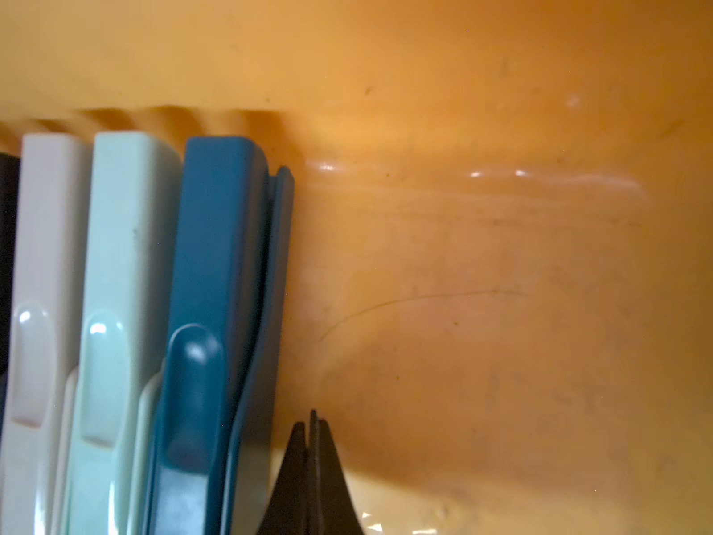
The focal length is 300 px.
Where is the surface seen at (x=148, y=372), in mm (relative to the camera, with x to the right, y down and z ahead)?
(-58, 27, 76)

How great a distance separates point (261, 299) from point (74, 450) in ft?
0.215

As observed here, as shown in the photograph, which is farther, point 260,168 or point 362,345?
point 362,345

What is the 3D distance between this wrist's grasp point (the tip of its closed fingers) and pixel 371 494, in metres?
0.027

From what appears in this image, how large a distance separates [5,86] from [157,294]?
76 millimetres

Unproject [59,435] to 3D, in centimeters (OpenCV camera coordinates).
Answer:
(-8.7, 4.6, 7.7)

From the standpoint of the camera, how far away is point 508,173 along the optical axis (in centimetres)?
9.7

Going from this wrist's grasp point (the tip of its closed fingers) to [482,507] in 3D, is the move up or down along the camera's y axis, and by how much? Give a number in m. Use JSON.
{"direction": "down", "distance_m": 0.021}

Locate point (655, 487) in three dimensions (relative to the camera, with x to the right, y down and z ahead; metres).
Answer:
(0.086, 0.060, 0.100)

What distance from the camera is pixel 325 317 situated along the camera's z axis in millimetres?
102

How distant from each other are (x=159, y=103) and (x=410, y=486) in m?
0.136

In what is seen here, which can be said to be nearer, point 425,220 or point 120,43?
point 120,43

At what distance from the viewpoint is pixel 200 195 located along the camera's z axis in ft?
0.243

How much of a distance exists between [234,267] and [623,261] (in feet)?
0.364

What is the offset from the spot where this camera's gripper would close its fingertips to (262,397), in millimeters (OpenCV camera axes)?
(-17, -14, -7)

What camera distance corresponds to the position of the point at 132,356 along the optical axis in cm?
7.3

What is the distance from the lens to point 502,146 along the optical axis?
9.3 centimetres

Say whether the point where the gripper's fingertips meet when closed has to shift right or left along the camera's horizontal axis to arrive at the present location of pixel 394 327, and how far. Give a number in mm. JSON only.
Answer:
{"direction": "right", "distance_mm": 24}

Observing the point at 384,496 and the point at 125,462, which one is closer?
the point at 125,462

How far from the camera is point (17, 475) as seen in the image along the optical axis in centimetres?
7.8

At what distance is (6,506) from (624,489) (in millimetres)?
188

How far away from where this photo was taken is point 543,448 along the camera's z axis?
10.2 centimetres

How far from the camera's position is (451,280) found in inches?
3.89

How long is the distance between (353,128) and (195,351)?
7.2cm

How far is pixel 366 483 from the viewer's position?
0.332ft
